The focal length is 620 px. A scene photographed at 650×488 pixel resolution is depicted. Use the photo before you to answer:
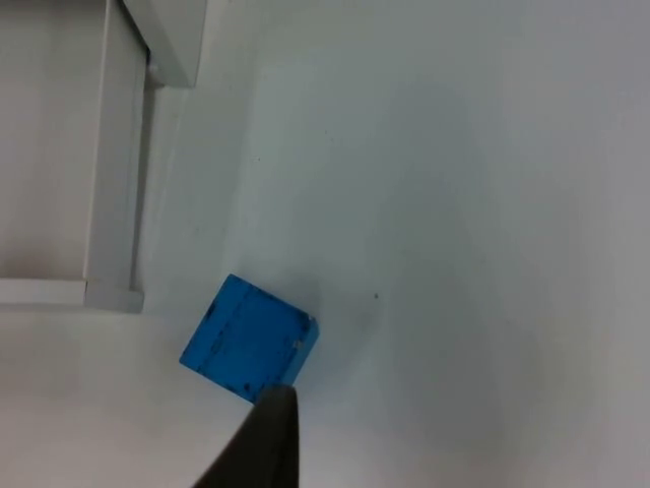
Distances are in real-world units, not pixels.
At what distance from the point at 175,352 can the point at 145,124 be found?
143mm

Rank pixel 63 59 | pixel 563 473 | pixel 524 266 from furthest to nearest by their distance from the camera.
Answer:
pixel 63 59 > pixel 524 266 > pixel 563 473

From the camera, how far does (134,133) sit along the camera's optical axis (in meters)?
0.351

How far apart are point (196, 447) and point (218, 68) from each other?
22.8cm

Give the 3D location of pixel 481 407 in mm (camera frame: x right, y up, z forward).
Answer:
(83, -77, 327)

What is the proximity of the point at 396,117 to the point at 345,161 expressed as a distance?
0.042 m

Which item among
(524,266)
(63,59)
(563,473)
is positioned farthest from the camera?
(63,59)

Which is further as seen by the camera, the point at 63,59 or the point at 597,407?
the point at 63,59

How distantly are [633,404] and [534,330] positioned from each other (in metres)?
0.060

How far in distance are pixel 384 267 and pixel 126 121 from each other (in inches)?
6.40

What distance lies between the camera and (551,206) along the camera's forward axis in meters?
0.354

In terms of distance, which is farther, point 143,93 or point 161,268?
point 143,93

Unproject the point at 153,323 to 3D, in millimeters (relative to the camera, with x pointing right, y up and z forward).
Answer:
(-96, -35, 349)

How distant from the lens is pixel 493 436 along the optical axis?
323mm

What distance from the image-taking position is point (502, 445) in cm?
32.2

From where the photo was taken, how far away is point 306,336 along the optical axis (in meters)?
0.296

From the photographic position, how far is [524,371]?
1.085 ft

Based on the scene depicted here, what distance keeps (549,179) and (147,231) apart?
235 mm

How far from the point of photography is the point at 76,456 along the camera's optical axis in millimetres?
333

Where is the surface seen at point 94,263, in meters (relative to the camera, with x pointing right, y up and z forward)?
(-0.109, -0.001, 0.297)

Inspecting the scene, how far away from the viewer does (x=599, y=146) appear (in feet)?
1.188

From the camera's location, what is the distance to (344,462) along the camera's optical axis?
1.063 feet

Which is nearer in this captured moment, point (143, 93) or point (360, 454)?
point (360, 454)
